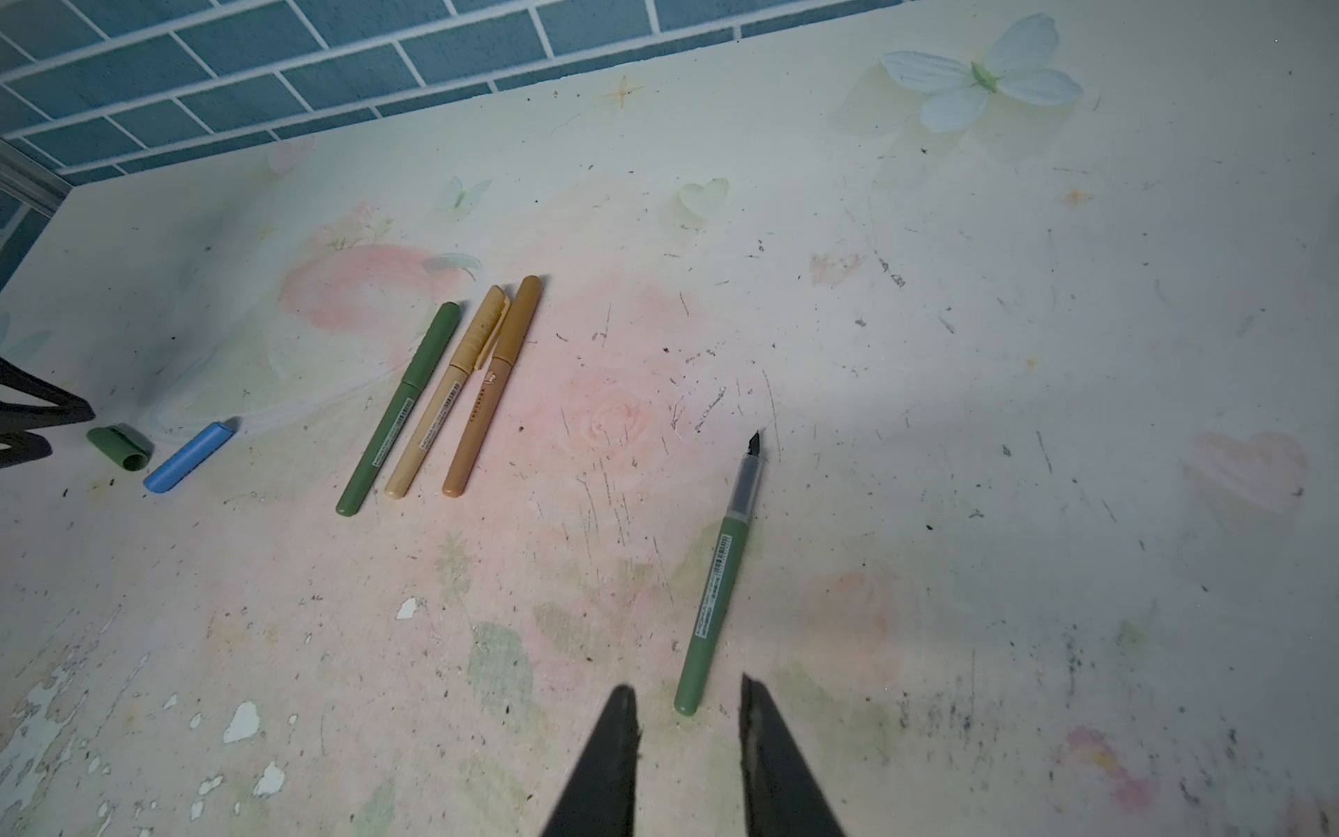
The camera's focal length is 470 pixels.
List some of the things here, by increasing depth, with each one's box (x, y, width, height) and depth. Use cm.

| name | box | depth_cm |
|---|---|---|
| green marker pen | [674, 433, 88, 283] | 21.3 |
| tan marker pen | [443, 276, 99, 221] | 29.3 |
| tan marker pen | [384, 285, 124, 214] | 29.6 |
| green marker pen | [336, 302, 125, 214] | 29.7 |
| green pen cap | [402, 302, 59, 89] | 29.8 |
| blue pen cap | [144, 420, 92, 73] | 31.7 |

